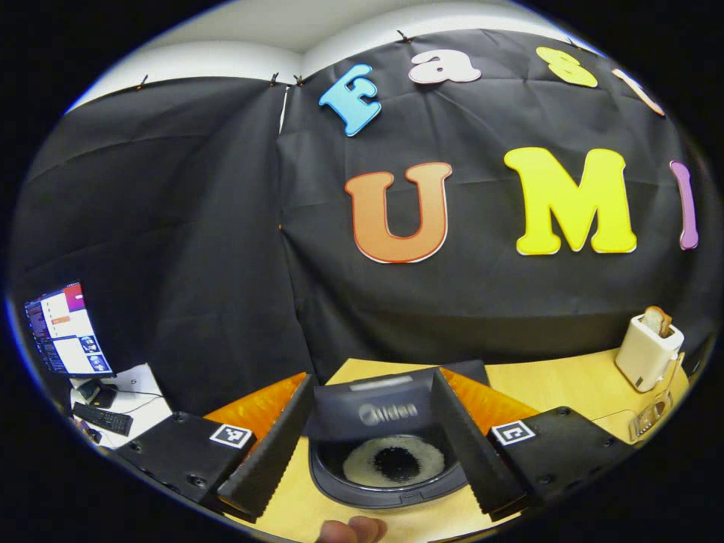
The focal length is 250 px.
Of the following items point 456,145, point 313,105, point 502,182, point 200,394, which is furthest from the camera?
point 313,105

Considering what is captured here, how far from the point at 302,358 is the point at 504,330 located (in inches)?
28.97

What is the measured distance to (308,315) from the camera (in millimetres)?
863

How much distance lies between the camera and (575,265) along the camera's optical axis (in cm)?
40.2

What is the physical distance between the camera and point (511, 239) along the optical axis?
1.598 ft

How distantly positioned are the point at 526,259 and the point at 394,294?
36.8 centimetres

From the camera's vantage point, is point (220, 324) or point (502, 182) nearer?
point (502, 182)

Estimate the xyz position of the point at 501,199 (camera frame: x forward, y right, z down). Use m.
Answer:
(0.484, 0.333, -0.200)

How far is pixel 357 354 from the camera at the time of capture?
31.87 inches

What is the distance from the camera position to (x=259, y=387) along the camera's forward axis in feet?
2.507

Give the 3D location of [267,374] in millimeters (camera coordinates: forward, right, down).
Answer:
(790, -369, 444)

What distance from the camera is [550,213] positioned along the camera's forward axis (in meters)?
0.412

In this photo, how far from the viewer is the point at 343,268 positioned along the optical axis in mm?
735

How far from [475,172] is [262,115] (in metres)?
0.874

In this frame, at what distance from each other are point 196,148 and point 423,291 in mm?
935

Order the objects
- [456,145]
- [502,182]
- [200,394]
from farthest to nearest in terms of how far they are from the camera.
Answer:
[200,394] → [456,145] → [502,182]

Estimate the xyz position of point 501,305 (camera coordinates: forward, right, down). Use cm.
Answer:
(52.0, 34.9, 9.8)

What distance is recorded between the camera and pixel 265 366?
2.592ft

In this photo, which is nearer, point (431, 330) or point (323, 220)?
point (431, 330)

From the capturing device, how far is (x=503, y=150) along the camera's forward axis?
1.448 feet

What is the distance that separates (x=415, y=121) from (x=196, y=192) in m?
0.749

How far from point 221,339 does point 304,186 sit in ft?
2.206

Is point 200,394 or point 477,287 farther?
point 200,394
